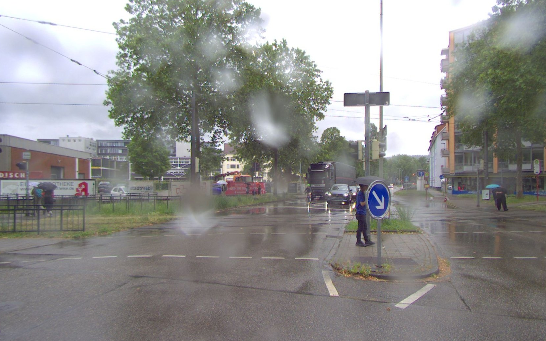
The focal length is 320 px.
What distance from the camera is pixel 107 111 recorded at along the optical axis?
21.3 meters

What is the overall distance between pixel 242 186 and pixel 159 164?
21211 mm

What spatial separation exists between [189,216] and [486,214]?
72.7 feet

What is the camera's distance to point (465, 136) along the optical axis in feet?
117

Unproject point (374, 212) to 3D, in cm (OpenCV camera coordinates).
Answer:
(183, 74, 584)

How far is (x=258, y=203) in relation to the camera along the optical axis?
1096 inches

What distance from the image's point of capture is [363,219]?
19.0 feet

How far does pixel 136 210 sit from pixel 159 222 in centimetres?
378

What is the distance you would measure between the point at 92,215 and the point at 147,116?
8081 millimetres

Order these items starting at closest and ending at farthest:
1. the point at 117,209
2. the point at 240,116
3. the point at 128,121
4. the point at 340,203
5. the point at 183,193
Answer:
the point at 340,203
the point at 117,209
the point at 240,116
the point at 128,121
the point at 183,193

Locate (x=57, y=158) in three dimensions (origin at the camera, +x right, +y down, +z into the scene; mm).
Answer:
(-20749, -1141, 30531)

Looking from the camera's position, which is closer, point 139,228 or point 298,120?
point 139,228

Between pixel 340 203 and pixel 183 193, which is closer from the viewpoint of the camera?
pixel 340 203

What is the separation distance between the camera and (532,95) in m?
16.9

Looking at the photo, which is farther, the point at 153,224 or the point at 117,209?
the point at 117,209

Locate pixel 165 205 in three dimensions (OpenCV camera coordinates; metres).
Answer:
(-6.10, 1.91, 18.13)

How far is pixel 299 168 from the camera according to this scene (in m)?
50.7

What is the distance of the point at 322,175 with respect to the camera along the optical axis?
5.96 m

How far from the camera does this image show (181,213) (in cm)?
1644

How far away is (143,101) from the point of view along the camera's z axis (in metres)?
21.2

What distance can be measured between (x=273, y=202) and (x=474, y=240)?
58.6 ft

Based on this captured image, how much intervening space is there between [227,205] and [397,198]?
17192 millimetres

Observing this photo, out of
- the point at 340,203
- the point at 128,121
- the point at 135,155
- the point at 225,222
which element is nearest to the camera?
the point at 340,203
